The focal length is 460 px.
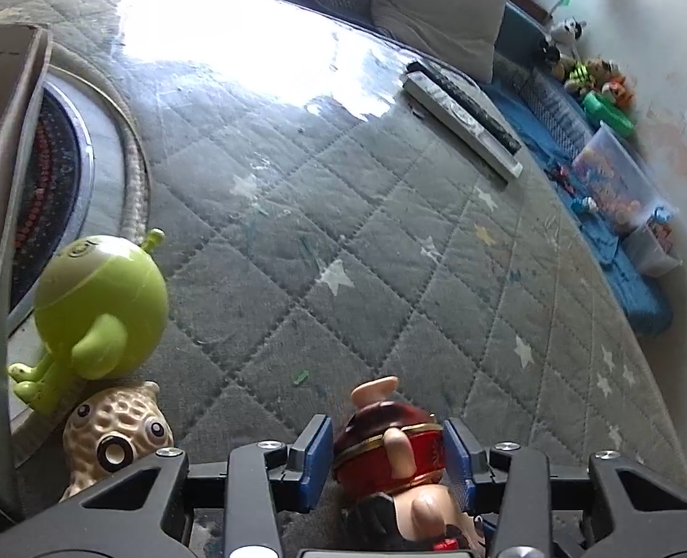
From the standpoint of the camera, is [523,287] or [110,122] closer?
[110,122]

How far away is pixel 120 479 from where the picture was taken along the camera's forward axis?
7.9cm

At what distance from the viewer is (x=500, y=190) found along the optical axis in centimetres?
42.9

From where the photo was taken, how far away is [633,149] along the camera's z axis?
174.7cm

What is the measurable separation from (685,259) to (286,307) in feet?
6.388

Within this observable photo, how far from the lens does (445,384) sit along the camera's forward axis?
0.241 metres

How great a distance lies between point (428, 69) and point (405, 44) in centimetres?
129.1

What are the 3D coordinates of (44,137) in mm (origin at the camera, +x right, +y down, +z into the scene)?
(-160, -78, 198)

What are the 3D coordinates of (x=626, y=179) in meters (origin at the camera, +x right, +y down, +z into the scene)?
(1.077, -0.409, 1.507)

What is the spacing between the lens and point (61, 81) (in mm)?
225

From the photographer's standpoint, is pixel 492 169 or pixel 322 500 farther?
pixel 492 169

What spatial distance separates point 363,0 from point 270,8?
4.718 feet

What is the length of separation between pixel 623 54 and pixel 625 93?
25.7 cm

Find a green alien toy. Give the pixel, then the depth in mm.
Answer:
[97, 308], 122 mm

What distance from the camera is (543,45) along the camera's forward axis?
195.2cm

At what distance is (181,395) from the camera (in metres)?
0.167

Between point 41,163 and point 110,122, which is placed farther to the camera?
point 110,122

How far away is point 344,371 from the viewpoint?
0.697 feet
